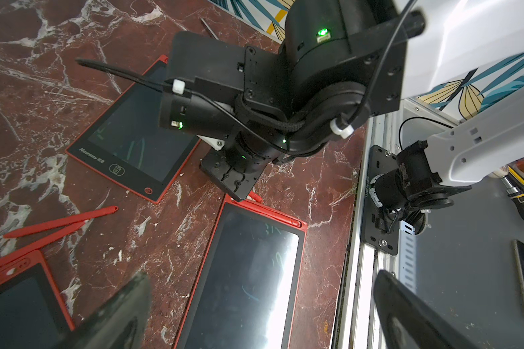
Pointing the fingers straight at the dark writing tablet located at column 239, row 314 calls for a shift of 3 cm to the left and 23 cm down.
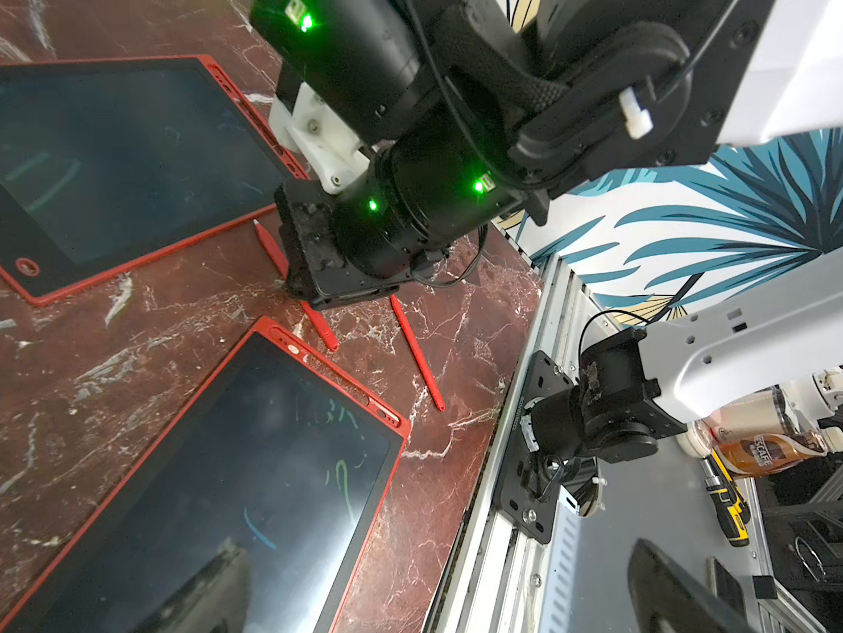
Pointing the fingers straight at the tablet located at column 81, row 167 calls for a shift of 23 cm to the left and 7 cm up.
